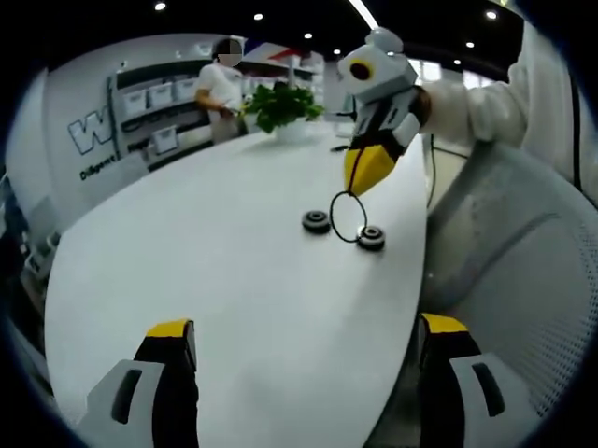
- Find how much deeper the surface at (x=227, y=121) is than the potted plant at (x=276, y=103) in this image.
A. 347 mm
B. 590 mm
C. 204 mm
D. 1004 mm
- B
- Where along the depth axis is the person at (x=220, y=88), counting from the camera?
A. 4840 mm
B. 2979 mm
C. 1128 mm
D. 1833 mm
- C
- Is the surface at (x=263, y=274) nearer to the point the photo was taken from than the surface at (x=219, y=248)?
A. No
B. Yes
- B
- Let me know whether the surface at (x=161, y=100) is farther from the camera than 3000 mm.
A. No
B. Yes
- A
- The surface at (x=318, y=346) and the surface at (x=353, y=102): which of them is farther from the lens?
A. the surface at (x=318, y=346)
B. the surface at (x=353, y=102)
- B
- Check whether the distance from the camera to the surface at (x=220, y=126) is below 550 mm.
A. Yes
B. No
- B
